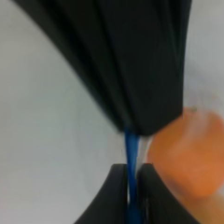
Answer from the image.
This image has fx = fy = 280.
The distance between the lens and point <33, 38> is 9.8 in.
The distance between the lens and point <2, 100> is 9.6 in.
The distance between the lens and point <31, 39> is 9.8 in.
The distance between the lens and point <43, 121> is 10.0 in.
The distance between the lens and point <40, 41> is 9.9 in.
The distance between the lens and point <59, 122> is 10.2 in.
